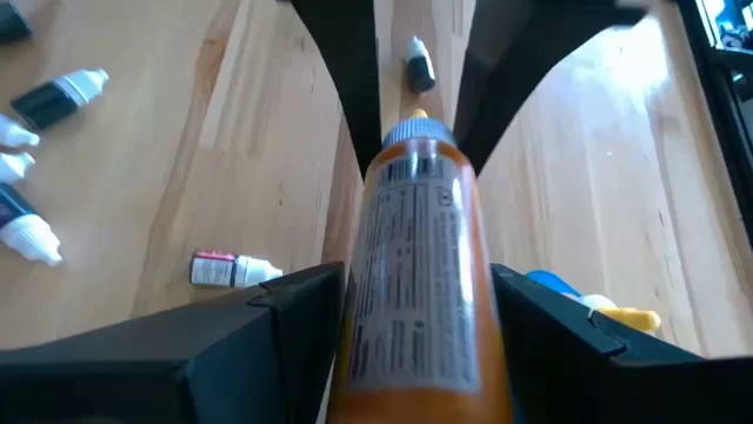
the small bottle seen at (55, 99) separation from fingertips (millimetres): 234
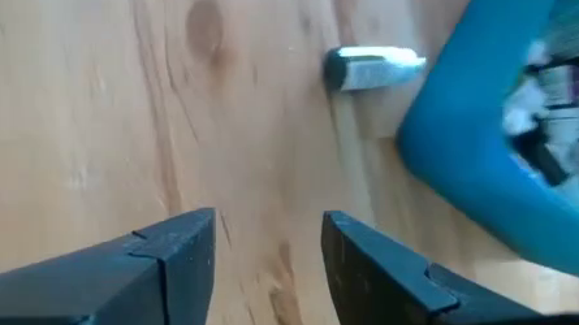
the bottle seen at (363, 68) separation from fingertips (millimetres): 104
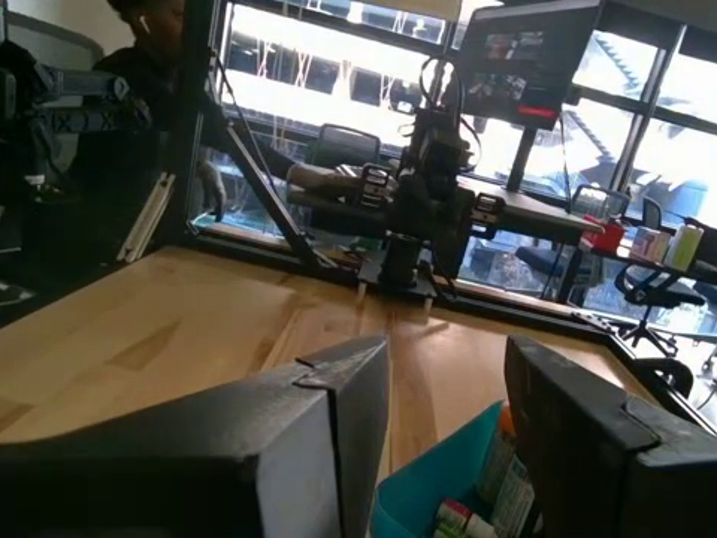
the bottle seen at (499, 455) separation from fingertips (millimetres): 288
